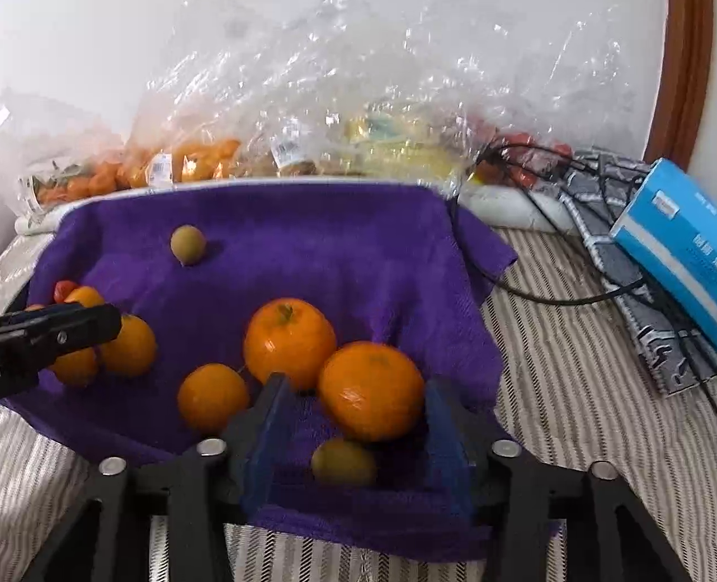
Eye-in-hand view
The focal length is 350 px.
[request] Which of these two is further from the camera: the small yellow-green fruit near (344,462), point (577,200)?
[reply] point (577,200)
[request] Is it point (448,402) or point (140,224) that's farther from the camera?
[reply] point (140,224)
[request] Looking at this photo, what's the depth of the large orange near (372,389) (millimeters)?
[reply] 123
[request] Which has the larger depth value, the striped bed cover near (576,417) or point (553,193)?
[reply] point (553,193)
